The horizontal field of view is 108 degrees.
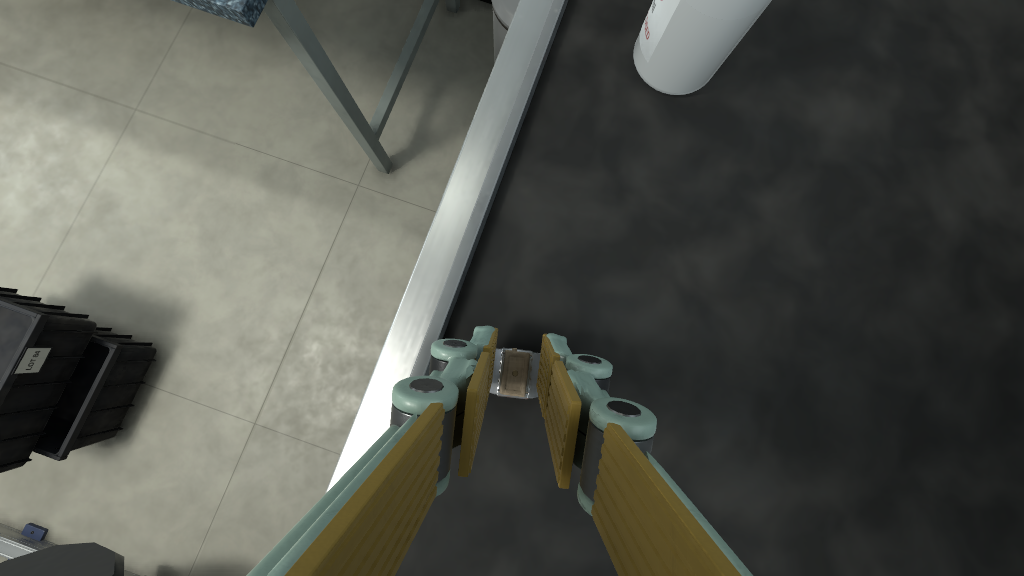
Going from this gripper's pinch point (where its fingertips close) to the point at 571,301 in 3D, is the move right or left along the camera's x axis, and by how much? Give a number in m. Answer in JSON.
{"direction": "right", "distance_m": 0.035}

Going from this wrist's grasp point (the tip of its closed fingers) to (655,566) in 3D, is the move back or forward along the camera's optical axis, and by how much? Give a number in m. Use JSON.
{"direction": "back", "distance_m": 0.115}

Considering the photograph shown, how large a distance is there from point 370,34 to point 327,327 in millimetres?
1035

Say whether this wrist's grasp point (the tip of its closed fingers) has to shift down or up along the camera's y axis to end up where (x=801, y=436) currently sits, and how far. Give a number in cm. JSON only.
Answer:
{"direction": "down", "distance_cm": 4.8}

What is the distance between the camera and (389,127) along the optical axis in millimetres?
1283

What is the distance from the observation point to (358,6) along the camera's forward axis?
134.9 centimetres

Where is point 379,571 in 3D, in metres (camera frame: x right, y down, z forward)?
(-0.028, 0.060, 0.080)

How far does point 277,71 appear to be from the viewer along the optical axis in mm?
1303

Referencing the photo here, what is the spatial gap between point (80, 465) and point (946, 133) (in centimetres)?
188.1

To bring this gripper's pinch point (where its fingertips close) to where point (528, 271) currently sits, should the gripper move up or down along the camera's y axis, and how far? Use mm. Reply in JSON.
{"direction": "up", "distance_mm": 54}

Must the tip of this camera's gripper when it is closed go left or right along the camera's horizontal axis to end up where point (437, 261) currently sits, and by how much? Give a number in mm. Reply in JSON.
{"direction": "left", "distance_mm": 57}

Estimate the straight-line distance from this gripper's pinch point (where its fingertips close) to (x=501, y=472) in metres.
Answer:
0.072

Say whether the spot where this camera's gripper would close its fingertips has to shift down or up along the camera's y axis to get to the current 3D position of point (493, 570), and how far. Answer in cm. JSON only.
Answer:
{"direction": "down", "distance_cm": 11.8}

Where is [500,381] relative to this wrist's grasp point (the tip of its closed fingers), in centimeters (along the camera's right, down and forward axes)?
(-1.0, 1.1, 2.5)

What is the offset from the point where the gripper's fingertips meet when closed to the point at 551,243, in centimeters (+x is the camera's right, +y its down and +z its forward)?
(2.3, -7.2, 4.9)

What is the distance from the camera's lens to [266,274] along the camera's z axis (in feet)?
3.928

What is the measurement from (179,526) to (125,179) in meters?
1.095

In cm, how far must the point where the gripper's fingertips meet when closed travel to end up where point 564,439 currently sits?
6.9

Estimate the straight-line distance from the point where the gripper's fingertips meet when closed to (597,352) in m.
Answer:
0.064

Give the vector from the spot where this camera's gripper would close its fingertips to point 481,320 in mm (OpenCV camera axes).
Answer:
(-22, -23, 41)
